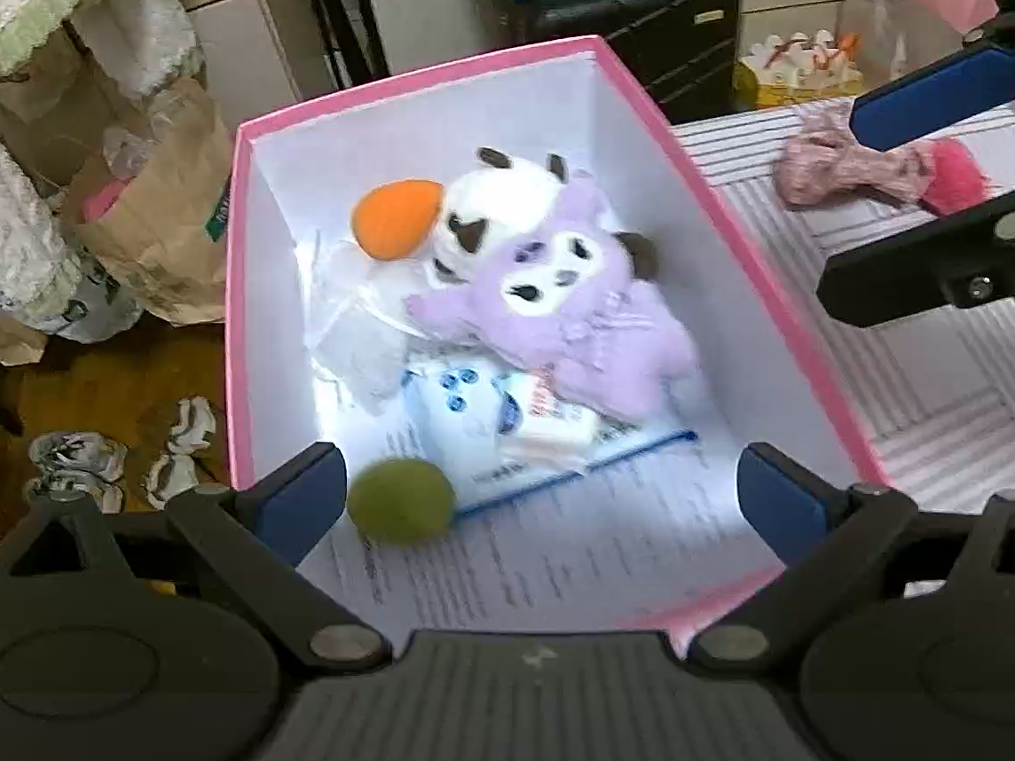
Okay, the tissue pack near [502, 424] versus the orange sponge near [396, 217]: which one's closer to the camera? The tissue pack.
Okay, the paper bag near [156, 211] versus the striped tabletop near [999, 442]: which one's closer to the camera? The striped tabletop.
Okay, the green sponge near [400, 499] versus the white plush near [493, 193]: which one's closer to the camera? The green sponge.
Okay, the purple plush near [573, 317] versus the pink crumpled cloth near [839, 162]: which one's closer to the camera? The purple plush.
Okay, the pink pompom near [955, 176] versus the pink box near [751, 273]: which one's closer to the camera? The pink box.
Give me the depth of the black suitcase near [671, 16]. Approx. 34.0 in.
